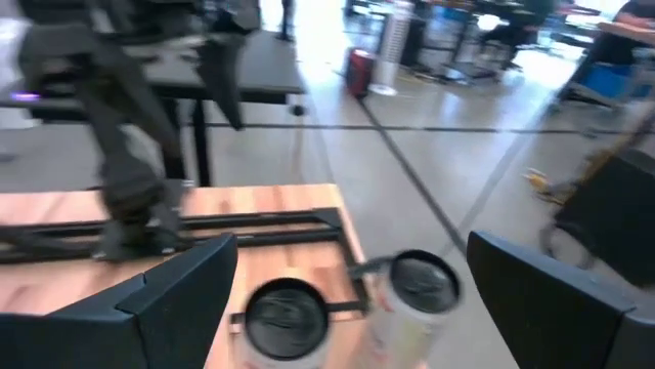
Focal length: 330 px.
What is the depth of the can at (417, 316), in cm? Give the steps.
Physical span ≈ 5.0 cm
Endpoints: (373, 304), (443, 324)
Span in the image = √((443 − 373)² + (324 − 304)²) = 73 px
Depth = focal length × physical span / span in the image = 330 × 5.0 / 73 = 22.6 cm
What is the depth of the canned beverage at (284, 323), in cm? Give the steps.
Physical span ≈ 5.1 cm
Endpoints: (244, 323), (329, 323)
Span in the image = 329 − 244 = 85 px
Depth = focal length × physical span / span in the image = 330 × 5.1 / 85 = 19.8 cm
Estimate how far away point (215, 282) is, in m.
0.090
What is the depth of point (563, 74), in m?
4.792
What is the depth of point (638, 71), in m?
3.137
